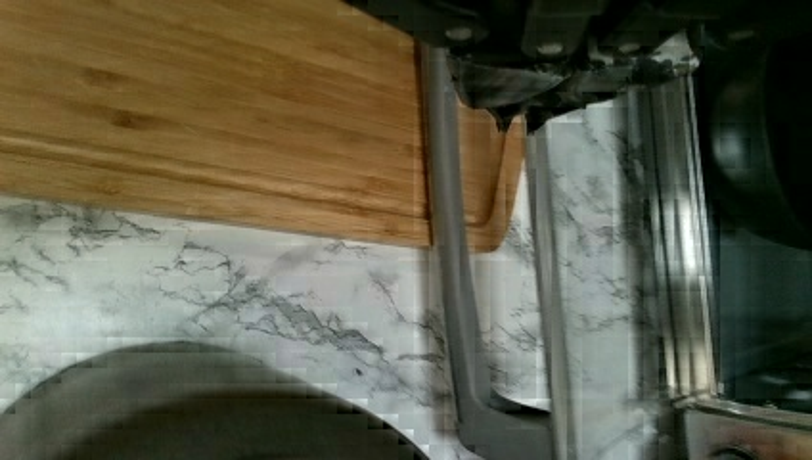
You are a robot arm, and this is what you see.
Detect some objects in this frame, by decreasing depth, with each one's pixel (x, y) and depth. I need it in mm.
1. stainless steel stove: [734, 299], 433 mm
2. dark round pan: [755, 96], 364 mm
3. wooden cutting board: [295, 115], 287 mm
4. dark round pan: [161, 401], 155 mm

